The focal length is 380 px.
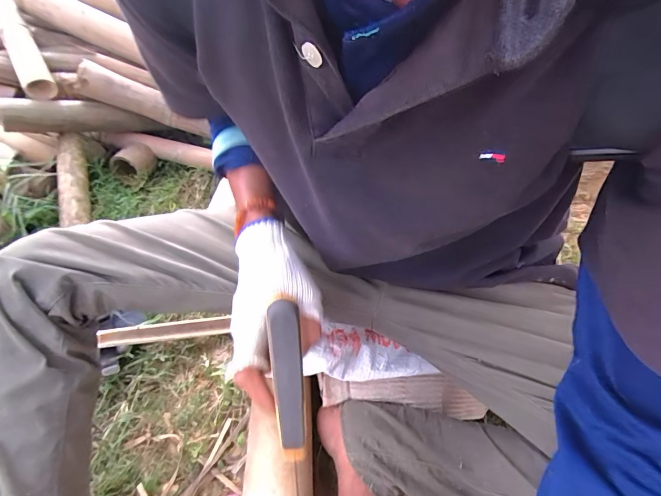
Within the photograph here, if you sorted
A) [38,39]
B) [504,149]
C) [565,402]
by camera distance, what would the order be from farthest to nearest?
[38,39] > [565,402] > [504,149]

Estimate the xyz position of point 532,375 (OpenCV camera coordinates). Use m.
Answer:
(0.195, 0.124, 0.382)

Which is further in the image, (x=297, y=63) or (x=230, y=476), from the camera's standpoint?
(x=230, y=476)

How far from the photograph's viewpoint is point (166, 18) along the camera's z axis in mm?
251

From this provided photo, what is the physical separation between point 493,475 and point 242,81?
1.436 ft

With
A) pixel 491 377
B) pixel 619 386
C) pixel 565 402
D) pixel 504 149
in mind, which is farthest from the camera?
pixel 491 377

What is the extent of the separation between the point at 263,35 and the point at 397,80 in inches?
3.31

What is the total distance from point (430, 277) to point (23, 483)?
48.3 cm

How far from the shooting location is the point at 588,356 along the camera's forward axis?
293 millimetres

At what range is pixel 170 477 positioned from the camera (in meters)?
0.54

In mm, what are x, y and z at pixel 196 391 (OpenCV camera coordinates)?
(-227, 243, 627)

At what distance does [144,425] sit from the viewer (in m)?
0.59

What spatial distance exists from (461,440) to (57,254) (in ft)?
1.66

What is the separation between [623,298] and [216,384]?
57.8cm

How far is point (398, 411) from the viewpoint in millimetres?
495

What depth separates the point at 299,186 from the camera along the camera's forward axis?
0.31 meters

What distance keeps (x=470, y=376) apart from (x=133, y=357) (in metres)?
0.53

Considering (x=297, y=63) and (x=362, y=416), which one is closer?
(x=297, y=63)

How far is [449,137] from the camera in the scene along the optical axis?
0.21m

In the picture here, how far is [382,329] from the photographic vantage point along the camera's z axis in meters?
0.46

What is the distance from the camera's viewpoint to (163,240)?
1.532 feet

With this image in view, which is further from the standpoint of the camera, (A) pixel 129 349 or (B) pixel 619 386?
(A) pixel 129 349

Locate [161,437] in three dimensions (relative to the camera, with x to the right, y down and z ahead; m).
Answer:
(-0.265, 0.297, 0.574)
